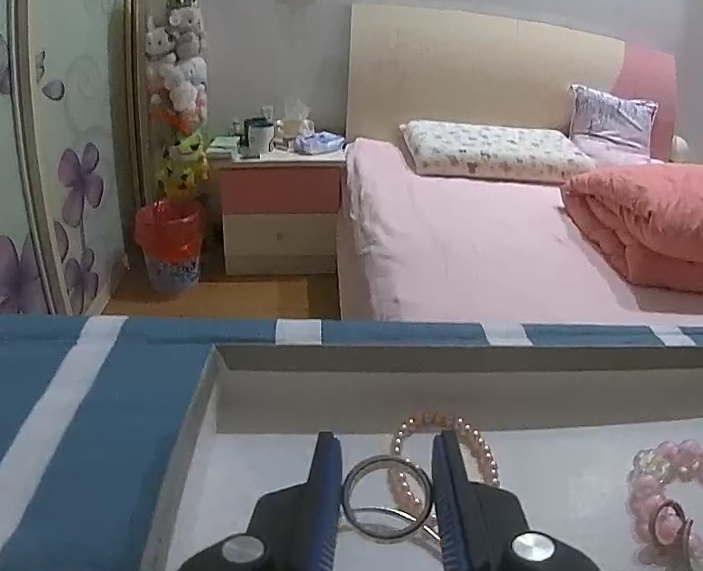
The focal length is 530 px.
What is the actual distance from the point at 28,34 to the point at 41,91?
18.4 cm

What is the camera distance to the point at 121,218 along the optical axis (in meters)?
1.94

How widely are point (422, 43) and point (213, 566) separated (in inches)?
82.54

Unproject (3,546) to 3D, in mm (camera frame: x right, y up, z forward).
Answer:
(-147, -103, 165)

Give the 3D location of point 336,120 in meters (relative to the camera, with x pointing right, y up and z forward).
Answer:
(-0.066, 0.665, 2.073)

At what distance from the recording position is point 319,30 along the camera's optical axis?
1.92 meters

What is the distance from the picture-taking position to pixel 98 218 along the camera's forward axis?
1.72 meters

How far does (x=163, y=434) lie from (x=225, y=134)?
2002 millimetres

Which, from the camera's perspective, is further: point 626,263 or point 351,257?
point 351,257

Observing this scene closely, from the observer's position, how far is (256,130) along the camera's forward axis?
6.103 feet

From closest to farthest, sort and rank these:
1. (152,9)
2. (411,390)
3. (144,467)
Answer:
1. (144,467)
2. (411,390)
3. (152,9)

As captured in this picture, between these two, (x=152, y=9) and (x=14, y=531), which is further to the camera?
(x=152, y=9)

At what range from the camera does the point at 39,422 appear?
23.4 cm

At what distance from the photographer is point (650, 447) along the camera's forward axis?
0.23 metres

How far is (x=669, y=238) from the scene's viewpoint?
3.287ft

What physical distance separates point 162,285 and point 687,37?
8.273 ft

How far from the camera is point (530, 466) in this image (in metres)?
0.22

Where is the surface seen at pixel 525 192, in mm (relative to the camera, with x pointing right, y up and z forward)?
(552, 304, 1621)

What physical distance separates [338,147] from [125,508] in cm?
182.5

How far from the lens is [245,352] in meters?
0.25

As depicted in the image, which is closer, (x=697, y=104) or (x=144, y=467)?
(x=144, y=467)

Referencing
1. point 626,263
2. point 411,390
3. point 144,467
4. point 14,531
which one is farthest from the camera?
point 626,263

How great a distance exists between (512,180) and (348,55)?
2.682 feet
